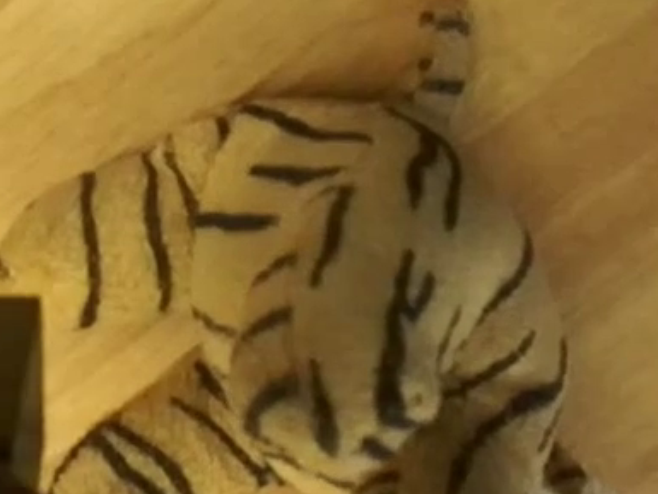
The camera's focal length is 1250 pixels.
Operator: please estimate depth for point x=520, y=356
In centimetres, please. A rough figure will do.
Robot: In this image, the depth of point x=520, y=356 is roughly 20 cm.
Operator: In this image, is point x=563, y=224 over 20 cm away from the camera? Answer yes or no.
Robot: Yes
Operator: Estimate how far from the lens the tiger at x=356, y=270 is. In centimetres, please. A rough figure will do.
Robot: Judging by eye, the tiger at x=356, y=270 is 17 cm from the camera.
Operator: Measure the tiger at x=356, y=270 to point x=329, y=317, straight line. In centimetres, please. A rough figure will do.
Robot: Point x=329, y=317 lies at a distance from the tiger at x=356, y=270 of about 1 cm.
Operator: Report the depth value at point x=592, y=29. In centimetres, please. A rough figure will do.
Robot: In this image, the depth of point x=592, y=29 is roughly 24 cm.
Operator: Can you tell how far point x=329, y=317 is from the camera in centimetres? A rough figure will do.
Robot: Looking through the camera, point x=329, y=317 is about 16 cm away.
